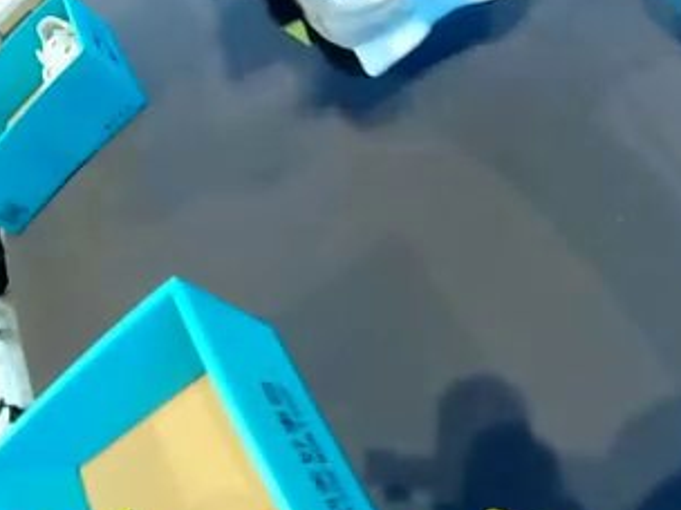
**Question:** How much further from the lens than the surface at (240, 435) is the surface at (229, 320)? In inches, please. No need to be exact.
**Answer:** 4 inches.

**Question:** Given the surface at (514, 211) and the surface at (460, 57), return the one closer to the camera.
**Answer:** The surface at (514, 211).

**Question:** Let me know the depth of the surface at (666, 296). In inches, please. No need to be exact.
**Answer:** 13 inches.

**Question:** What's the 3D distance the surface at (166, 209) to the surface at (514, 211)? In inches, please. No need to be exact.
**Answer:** 15 inches.

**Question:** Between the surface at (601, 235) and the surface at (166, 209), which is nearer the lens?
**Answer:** The surface at (601, 235).

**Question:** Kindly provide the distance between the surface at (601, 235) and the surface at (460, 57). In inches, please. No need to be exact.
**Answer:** 10 inches.

